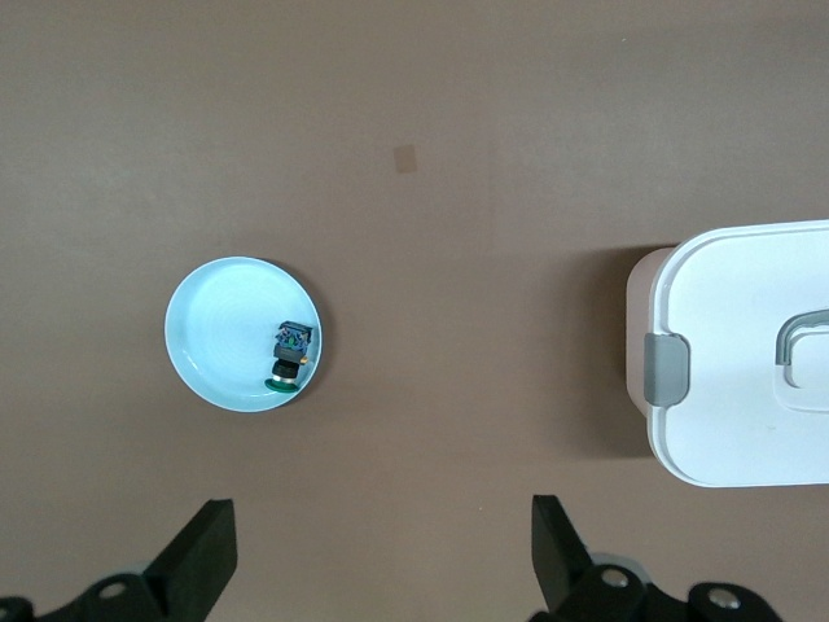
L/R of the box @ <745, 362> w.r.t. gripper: right
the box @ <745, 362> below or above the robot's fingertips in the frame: above
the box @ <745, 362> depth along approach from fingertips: 11in
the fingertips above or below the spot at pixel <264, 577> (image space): above
